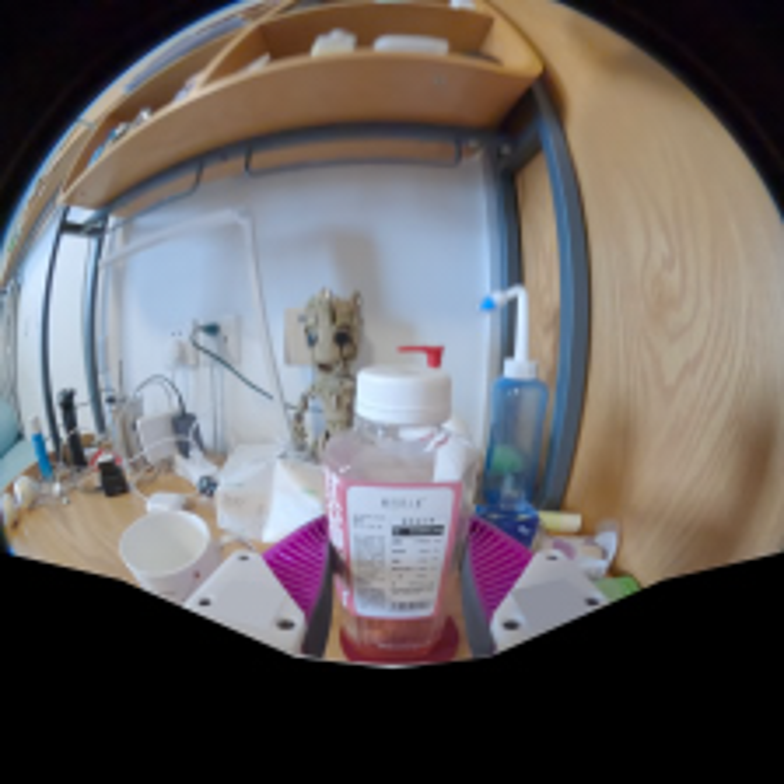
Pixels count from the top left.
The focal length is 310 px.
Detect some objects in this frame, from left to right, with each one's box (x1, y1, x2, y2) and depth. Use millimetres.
1. white power adapter: [136, 413, 178, 466], 363 mm
2. white power adapter: [147, 494, 186, 511], 277 mm
3. white tissue pack: [217, 444, 326, 542], 282 mm
4. Groot figurine: [294, 290, 360, 458], 304 mm
5. blue squeeze bottle: [480, 287, 550, 511], 306 mm
6. yellow cylindrical object: [539, 511, 581, 532], 277 mm

